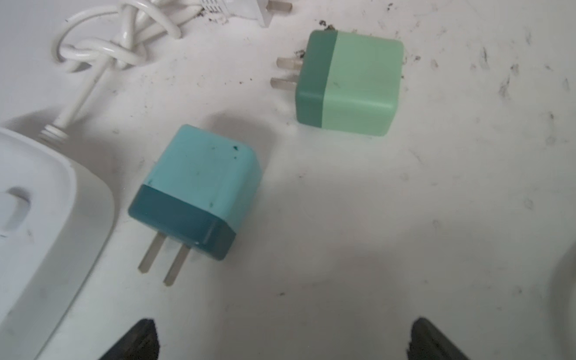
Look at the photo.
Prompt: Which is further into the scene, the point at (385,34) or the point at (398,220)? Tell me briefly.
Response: I think the point at (385,34).

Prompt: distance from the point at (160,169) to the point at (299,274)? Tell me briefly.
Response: Straight line: 7.3cm.

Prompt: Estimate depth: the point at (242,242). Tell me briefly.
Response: The camera is 13.7cm from the point at (242,242).

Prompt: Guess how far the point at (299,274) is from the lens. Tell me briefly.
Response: Approximately 12.9cm.

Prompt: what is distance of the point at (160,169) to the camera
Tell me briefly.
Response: That's 12.5cm.

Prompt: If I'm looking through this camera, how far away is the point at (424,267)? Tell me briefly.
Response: The camera is 12.5cm from the point at (424,267).

